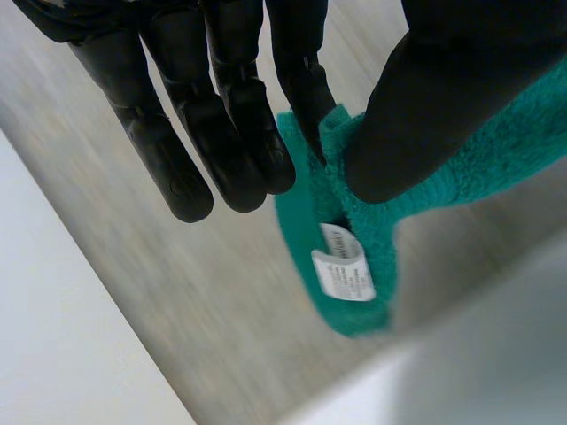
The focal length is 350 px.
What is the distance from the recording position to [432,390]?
44.2 cm

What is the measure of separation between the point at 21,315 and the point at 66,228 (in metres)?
0.148

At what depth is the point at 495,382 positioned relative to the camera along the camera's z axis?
404mm

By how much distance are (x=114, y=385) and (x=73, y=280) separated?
17.1cm

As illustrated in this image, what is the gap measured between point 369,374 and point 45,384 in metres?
0.460

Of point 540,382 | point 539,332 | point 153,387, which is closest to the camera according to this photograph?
point 540,382

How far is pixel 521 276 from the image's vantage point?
0.545 meters

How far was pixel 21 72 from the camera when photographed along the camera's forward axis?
574 millimetres

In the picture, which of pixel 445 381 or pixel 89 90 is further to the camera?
pixel 89 90

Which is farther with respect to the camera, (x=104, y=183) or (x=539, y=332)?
(x=104, y=183)

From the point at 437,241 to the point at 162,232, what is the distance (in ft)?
1.489

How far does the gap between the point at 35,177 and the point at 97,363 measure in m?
0.317

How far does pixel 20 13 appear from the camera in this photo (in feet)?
1.902

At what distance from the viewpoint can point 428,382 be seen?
45.9 cm

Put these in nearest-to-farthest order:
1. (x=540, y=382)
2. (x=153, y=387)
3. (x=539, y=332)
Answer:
(x=540, y=382), (x=539, y=332), (x=153, y=387)

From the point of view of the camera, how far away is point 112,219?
1.863 feet

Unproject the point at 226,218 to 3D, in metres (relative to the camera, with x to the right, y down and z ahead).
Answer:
(-0.095, 0.005, 0.570)

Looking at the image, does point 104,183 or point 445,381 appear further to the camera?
point 104,183

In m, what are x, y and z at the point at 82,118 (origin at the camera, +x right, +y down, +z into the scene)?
(-0.334, -0.162, 0.572)

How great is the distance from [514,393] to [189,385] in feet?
1.507

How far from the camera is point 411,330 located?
1.891ft

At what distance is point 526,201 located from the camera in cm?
57.8

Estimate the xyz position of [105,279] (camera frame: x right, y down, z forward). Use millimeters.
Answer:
(-291, 104, 564)
